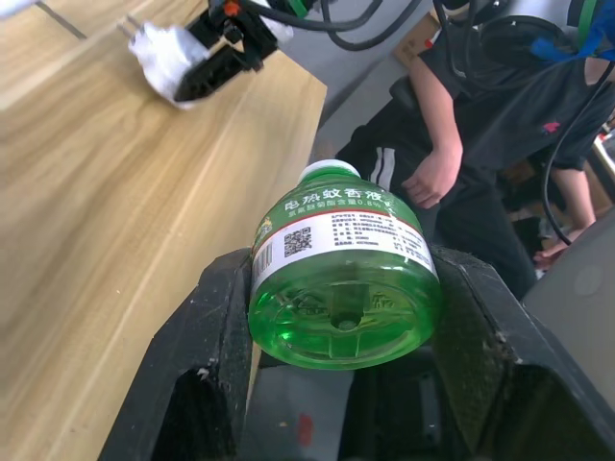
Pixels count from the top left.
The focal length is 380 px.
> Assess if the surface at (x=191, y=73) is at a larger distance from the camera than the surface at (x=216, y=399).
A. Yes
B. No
A
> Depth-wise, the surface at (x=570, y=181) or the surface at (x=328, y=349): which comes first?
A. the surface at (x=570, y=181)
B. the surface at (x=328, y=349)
B
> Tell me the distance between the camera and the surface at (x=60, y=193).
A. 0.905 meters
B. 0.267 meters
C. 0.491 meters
B
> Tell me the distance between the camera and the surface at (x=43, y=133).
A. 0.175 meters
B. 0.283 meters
B
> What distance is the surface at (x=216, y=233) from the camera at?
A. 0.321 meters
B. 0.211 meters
A
